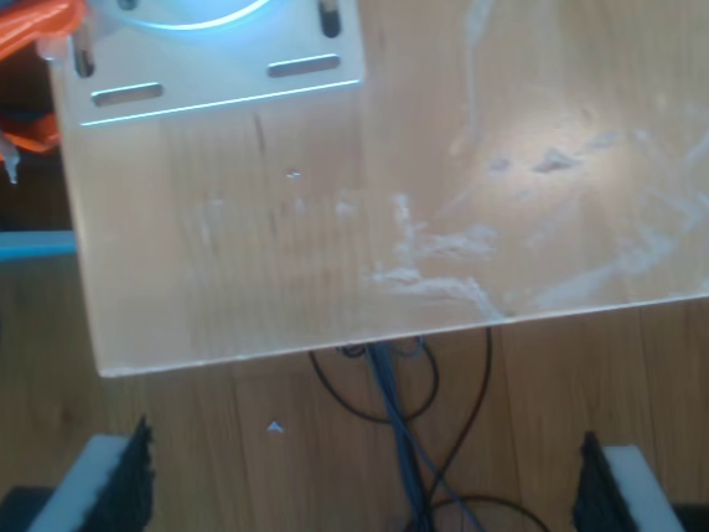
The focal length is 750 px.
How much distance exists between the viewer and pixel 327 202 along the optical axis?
328mm

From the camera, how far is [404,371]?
1032 millimetres

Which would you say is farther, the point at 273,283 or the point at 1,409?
the point at 1,409

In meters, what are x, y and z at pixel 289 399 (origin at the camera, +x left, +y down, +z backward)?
(0.090, 0.186, -1.053)

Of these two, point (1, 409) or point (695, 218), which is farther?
point (1, 409)

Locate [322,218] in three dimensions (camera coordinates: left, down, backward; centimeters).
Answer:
(1.4, -2.1, -32.9)

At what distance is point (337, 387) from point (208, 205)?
741 mm

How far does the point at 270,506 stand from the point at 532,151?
2.835 feet

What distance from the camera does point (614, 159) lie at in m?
0.32

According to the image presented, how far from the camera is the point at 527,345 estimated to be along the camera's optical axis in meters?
1.01

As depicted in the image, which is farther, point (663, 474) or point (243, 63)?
point (663, 474)

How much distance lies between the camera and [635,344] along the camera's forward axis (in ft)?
3.30

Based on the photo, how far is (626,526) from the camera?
0.10m

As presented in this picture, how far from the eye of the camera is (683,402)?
100.8cm

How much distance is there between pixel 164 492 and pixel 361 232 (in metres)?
0.87

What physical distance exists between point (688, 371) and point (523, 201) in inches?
31.20

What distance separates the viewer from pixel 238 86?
323 millimetres
